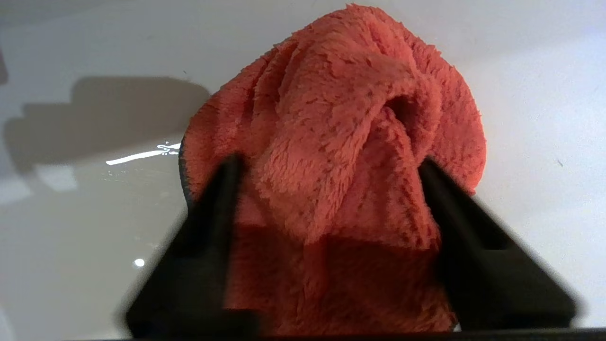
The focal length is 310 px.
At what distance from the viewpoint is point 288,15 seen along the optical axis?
0.118 meters

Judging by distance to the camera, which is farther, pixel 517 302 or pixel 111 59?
pixel 111 59

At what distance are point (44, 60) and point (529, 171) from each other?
0.207 meters

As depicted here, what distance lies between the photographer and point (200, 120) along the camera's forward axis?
0.113 m

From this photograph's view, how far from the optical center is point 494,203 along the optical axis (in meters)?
0.135

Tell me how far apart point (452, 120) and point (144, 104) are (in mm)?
119

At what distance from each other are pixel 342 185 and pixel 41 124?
4.88 inches

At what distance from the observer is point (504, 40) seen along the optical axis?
125 mm

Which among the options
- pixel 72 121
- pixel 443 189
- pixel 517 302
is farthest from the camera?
pixel 72 121

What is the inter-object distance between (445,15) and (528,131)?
62 millimetres

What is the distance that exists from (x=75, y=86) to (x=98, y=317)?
0.327 ft

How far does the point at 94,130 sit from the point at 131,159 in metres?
0.019

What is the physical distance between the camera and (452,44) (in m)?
0.125

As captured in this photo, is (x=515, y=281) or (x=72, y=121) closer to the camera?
(x=515, y=281)

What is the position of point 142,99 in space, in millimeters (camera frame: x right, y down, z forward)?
(-66, -30, 120)

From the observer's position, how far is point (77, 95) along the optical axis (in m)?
0.119

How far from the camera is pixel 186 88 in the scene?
0.120 meters

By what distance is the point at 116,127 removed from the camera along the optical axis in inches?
4.78

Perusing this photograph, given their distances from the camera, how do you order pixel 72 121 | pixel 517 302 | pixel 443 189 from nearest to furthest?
pixel 517 302, pixel 443 189, pixel 72 121

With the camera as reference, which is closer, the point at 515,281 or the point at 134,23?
the point at 515,281

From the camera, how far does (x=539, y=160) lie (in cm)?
13.3

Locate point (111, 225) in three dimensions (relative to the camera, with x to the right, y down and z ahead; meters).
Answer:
(-0.083, 0.022, 0.127)

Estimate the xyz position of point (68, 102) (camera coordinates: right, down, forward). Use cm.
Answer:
(-9.5, -2.8, 11.9)
